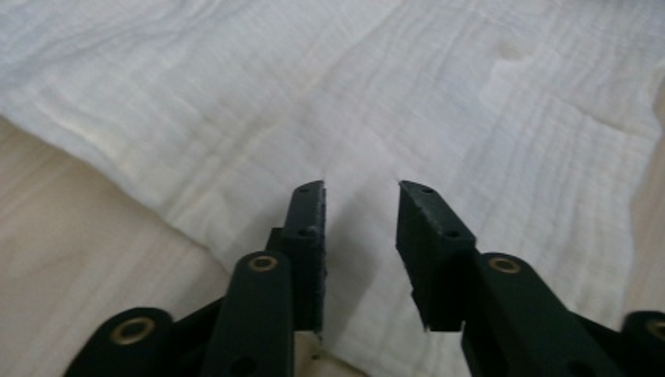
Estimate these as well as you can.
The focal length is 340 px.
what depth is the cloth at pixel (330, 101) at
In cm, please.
14.9 cm
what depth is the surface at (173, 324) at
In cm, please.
6.0 cm
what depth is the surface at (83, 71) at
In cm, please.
14.0 cm
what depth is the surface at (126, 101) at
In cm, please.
13.7 cm
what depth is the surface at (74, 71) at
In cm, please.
13.9 cm
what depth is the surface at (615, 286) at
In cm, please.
13.5 cm
